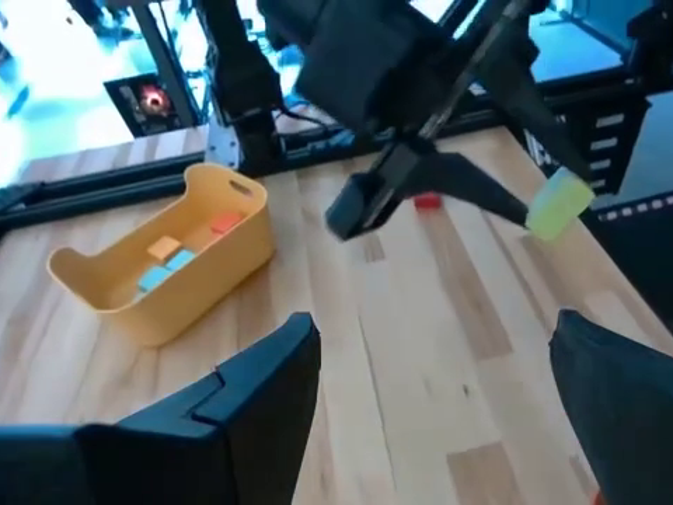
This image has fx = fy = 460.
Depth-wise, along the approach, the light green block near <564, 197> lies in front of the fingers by 9.5 cm.
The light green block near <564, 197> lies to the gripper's right.
